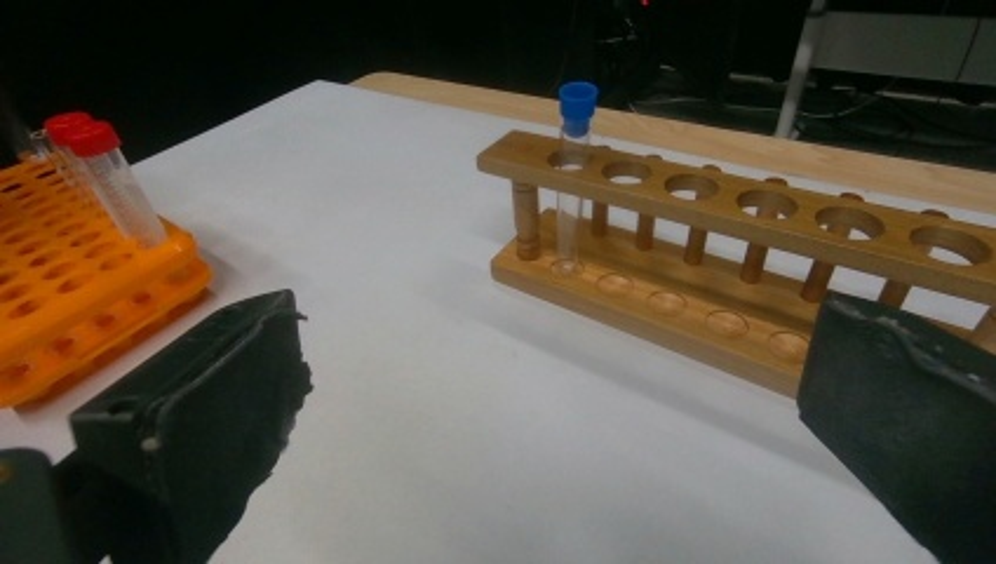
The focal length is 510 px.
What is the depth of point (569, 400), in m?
0.246
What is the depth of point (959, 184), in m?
0.374
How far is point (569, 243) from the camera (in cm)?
27.9
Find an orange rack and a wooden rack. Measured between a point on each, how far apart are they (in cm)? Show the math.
Orange rack: at (95, 290), depth ≈ 27.3 cm
Wooden rack: at (717, 309), depth ≈ 26.0 cm
Difference across the image ≈ 33.0 cm
Depth difference = 27.3 − 26.0 = 1.3 cm
Distance = √(difference across the image² + depth difference²) = √(33.0² + 1.3²) = 33.0 cm
